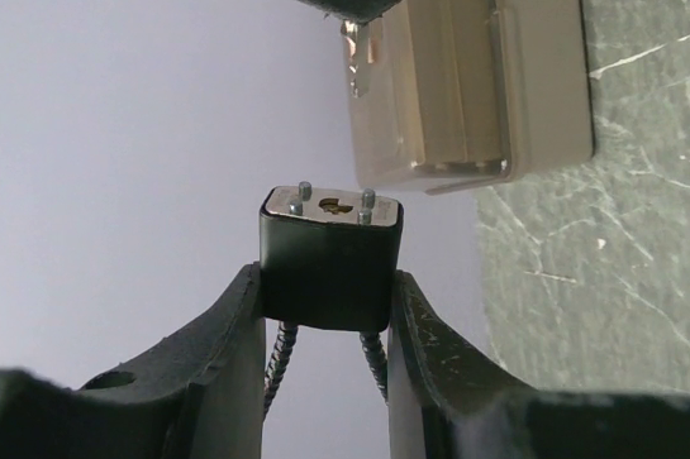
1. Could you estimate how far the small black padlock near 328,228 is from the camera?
Around 0.12 m
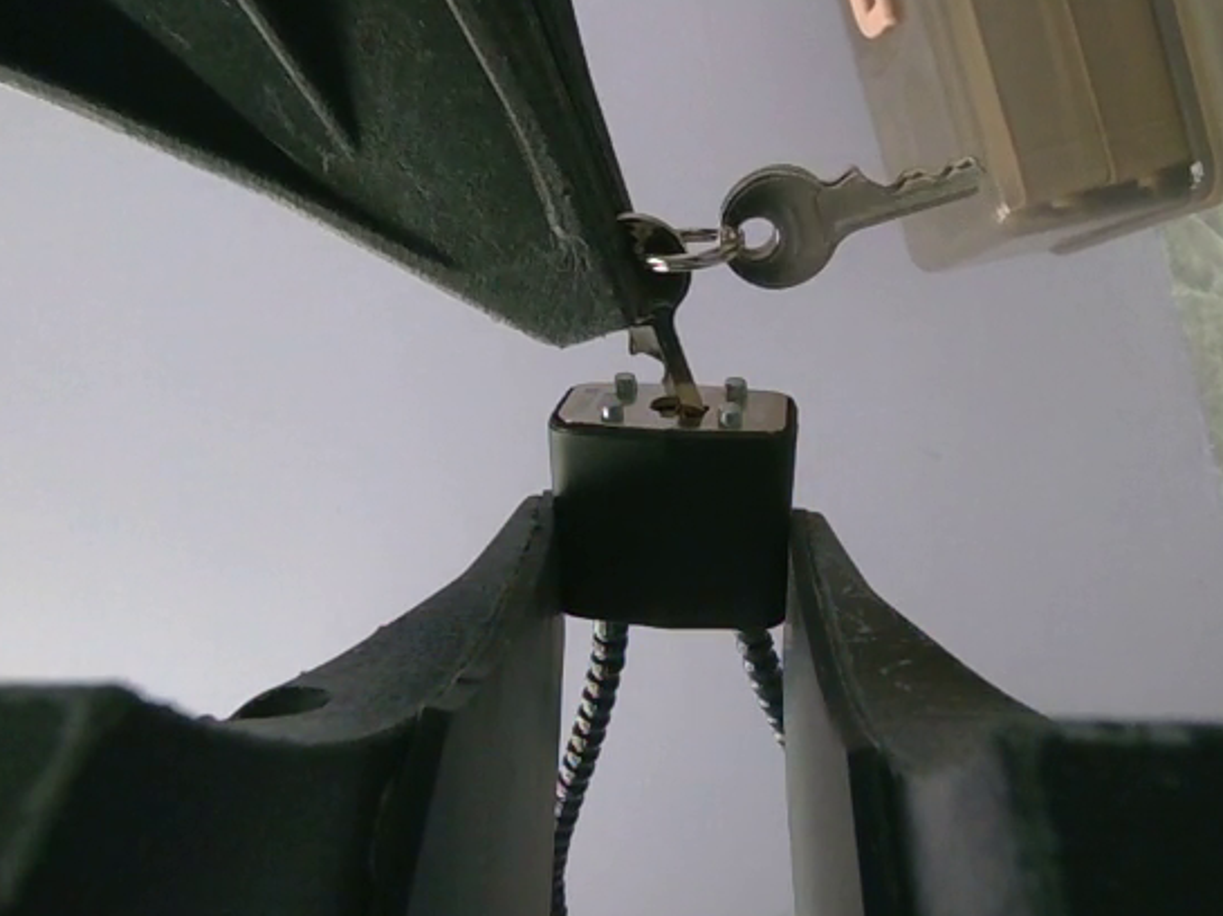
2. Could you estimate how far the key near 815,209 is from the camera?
Around 0.13 m
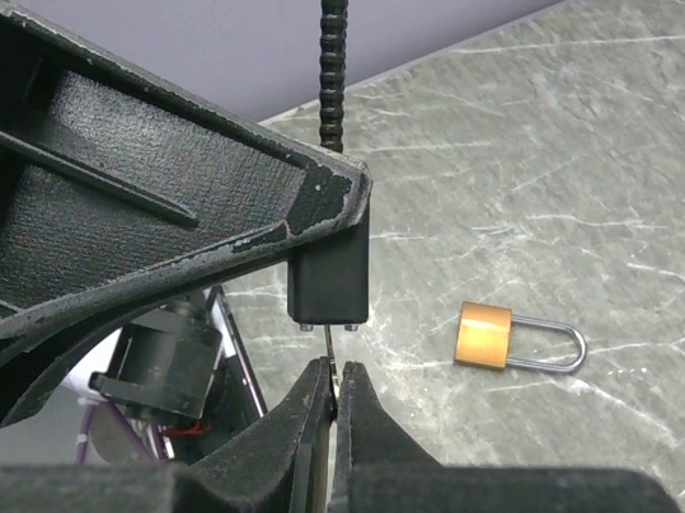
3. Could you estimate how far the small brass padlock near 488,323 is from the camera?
Around 0.49 m
